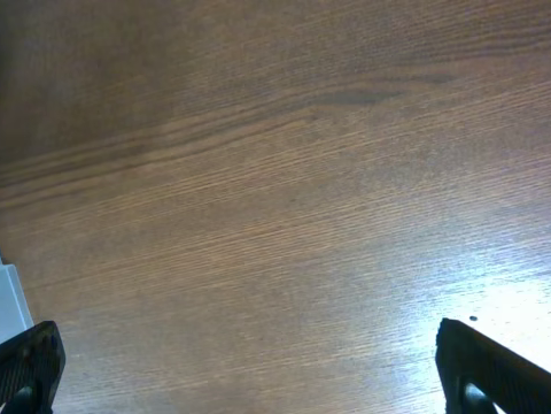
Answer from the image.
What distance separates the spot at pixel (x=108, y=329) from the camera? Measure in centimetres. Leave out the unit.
29.3

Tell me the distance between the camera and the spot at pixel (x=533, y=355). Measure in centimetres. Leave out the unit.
28.7

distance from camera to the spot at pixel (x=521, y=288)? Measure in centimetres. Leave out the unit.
28.5

